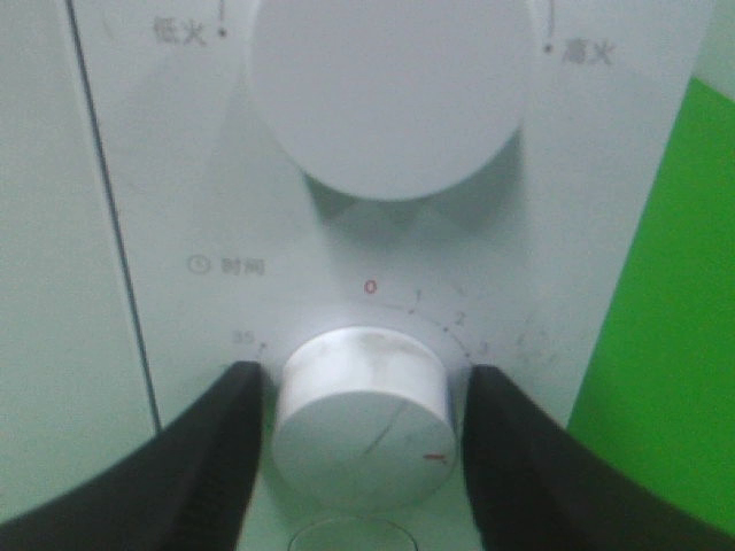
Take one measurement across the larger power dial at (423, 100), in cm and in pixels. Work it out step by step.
Actual size: about 3.5 cm
Opposite edges: (253, 100), (523, 100)
Apparent size = 523 - 253 = 270 px
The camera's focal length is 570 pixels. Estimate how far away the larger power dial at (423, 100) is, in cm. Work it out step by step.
Depth = focal length * actual size / apparent size = 570 * 3.5 / 270 = 7.4 cm
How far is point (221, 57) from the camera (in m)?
0.09
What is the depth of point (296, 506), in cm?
14.2
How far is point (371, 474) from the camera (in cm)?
11.0
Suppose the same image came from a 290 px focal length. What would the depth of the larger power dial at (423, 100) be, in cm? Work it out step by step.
Depth = focal length * actual size / apparent size = 290 * 3.5 / 270 = 3.8 cm
